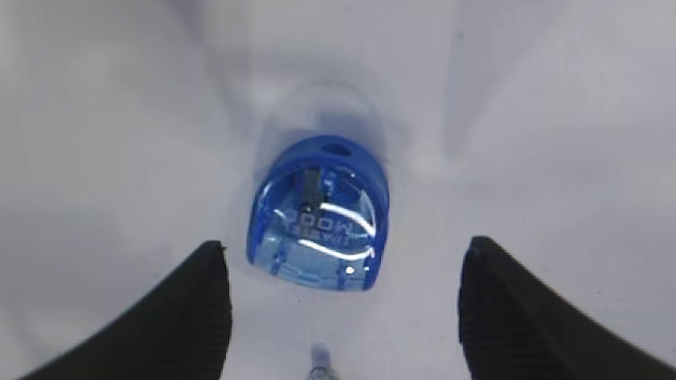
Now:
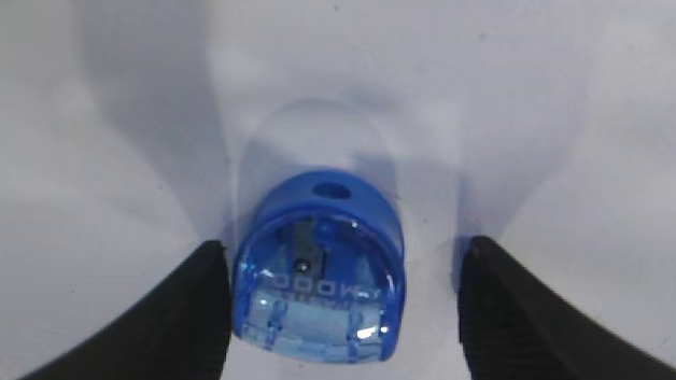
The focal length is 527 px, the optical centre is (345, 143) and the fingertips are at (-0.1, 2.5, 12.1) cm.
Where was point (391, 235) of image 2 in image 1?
[380, 187]
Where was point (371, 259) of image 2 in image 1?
[363, 204]
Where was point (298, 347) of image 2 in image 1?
[298, 275]
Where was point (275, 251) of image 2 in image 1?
[286, 194]
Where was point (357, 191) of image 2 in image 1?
[356, 152]
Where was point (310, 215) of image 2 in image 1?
[318, 165]
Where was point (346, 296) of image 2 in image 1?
[340, 231]
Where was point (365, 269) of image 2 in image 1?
[357, 212]
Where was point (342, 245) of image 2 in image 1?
[341, 191]
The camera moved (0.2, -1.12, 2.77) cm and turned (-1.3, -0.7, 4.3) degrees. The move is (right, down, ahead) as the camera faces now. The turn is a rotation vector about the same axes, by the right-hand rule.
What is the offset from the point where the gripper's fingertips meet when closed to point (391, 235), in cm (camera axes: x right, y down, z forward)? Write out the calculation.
Same point in image 1: (380, 187)
Lens distortion: small
With the camera's turn undone = (380, 187) rotated by (1.3, 0.7, -4.3) degrees = (389, 172)
Disparity in y = 172 - 235 = -63 px
Pixels from centre = 172 - 143 = 29 px
Depth = (focal length * move down - pixels from centre * move ahead) / disparity = (527 * (-1.12) - 29 * 2.77) / (-63) = (-590.24 - 80.33) / (-63) = -670.57 / (-63) = 10.6 cm
Right of the camera = (x - centre x) * depth / focal length = (391 - 345) * 10.6 / 527 = 0.9 cm
Down from the camera = (y - centre y) * depth / focal length = (235 - 143) * 10.6 / 527 = 1.9 cm
Offset = (right, down, depth) - fingertips = (0.9, 1.9, 10.6) - (-0.1, 2.5, 12.1) = (1.0, -0.6, -1.5) cm
Would closing now pinch that exact spot? maybe
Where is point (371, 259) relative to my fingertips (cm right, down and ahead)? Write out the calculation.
Same point in image 1: (363, 204)
Lens distortion: small
With the camera's turn undone = (363, 204) rotated by (1.3, 0.7, -4.3) degrees = (373, 190)
Disparity in y = 190 - 259 = -69 px
Pixels from centre = 190 - 143 = 47 px
Depth = (focal length * move down - pixels from centre * move ahead) / disparity = (527 * (-1.12) - 47 * 2.77) / (-69) = (-590.24 - 130.19) / (-69) = -720.43 / (-69) = 10.4 cm
Right of the camera = (x - centre x) * depth / focal length = (371 - 345) * 10.4 / 527 = 0.5 cm
Down from the camera = (y - centre y) * depth / focal length = (259 - 143) * 10.4 / 527 = 2.3 cm
Offset = (right, down, depth) - fingertips = (0.5, 2.3, 10.4) - (-0.1, 2.5, 12.1) = (0.6, -0.2, -1.7) cm
Would closing now pinch that exact spot? yes
